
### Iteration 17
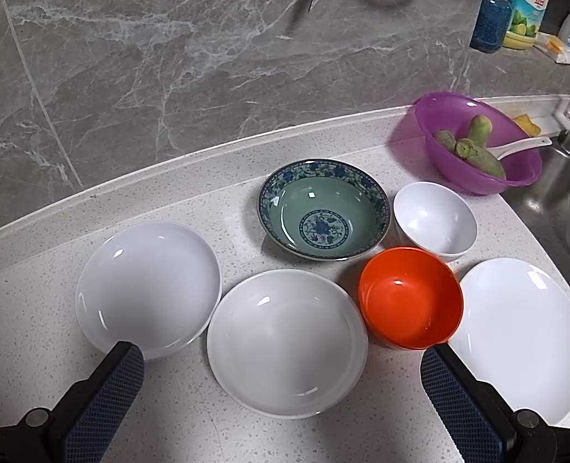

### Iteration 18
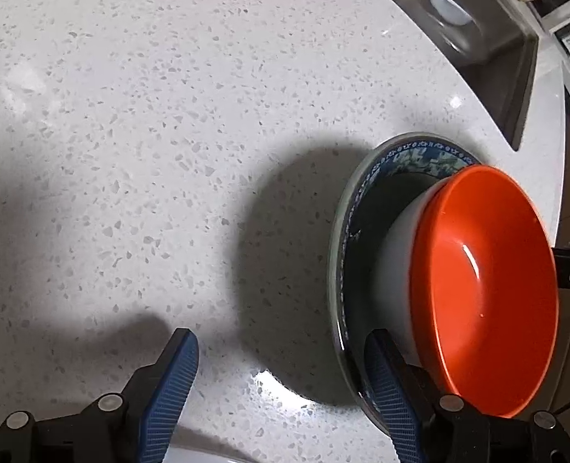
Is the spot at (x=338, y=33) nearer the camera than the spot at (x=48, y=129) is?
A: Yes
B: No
B

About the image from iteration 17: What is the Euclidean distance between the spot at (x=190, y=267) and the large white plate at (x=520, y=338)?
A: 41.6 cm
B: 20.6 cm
A

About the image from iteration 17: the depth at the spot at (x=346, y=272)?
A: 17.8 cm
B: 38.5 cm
B

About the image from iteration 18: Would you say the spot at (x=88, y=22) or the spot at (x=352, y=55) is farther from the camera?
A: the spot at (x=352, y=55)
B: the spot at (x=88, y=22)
A

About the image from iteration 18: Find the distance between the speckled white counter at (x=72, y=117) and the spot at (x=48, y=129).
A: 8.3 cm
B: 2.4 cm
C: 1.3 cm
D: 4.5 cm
C

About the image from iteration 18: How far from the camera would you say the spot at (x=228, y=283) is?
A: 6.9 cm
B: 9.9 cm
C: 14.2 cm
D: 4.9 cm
C

